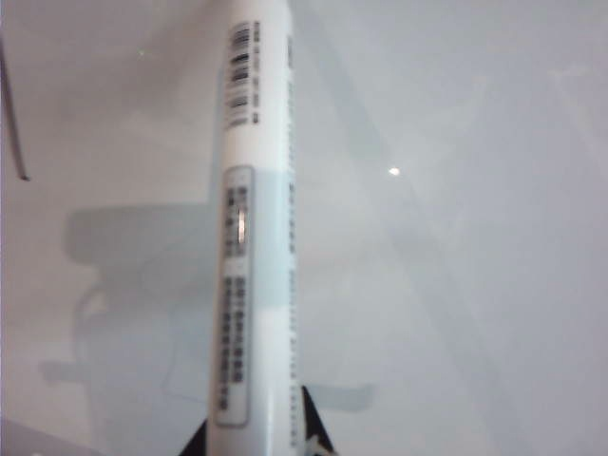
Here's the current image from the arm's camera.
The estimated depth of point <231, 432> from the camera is seven centimetres.
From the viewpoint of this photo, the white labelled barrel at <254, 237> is eight centimetres away.
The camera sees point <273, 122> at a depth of nine centimetres.
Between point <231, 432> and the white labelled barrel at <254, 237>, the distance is three centimetres.
